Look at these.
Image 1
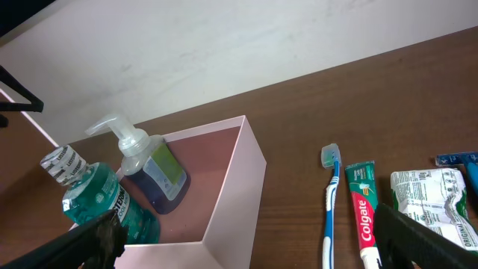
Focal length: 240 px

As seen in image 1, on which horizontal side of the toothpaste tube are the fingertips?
left
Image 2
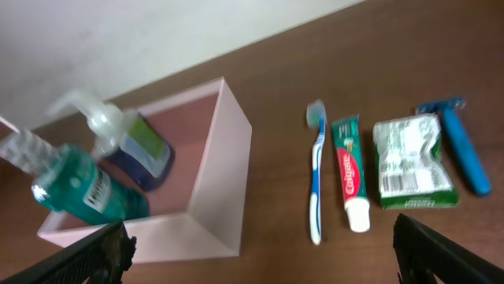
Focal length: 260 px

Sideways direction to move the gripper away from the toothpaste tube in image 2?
left
